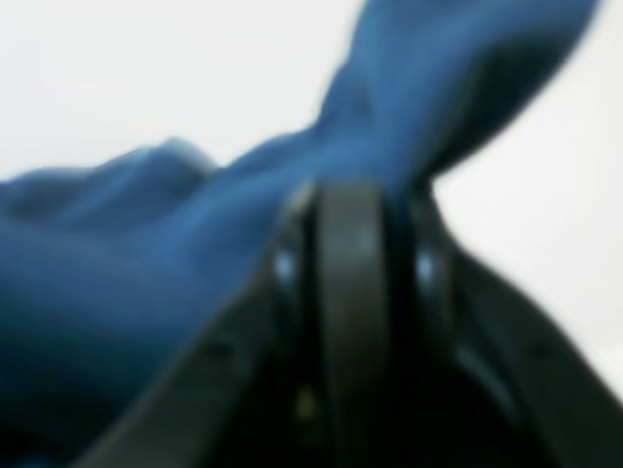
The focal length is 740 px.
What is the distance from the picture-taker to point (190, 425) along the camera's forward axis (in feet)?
0.24

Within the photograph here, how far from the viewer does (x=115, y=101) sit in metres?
0.25

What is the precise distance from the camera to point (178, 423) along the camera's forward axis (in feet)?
0.24

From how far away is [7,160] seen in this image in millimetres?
238

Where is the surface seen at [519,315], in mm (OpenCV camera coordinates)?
(26, 10, 88)

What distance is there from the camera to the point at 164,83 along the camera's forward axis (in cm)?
25.7

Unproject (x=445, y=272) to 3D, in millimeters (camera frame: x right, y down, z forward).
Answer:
(18, 5, 95)

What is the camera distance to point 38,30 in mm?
252

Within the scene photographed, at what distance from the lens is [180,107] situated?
0.26 meters

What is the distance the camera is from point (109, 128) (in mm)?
248

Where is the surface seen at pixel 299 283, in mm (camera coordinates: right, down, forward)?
(-1, 7, 98)

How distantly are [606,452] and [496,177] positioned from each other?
221mm

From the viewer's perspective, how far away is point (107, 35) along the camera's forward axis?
0.843ft

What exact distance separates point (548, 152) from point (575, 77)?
38 mm
